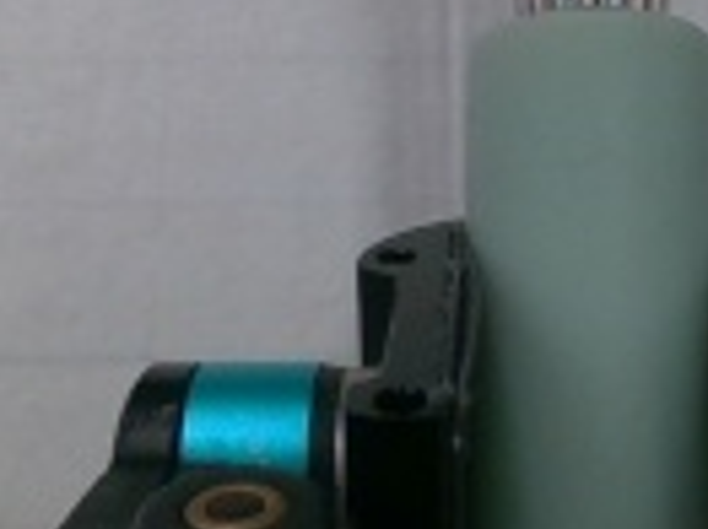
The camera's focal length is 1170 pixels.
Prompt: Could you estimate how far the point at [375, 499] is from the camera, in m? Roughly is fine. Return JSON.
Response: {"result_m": 0.07}

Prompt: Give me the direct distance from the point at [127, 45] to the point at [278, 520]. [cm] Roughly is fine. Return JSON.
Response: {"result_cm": 10}

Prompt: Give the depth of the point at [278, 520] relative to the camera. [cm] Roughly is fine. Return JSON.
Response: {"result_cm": 6}

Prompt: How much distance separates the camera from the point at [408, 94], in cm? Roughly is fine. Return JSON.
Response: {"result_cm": 15}

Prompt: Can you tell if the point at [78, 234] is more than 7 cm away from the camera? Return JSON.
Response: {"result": true}

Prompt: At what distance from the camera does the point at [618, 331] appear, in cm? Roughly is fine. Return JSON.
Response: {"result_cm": 8}

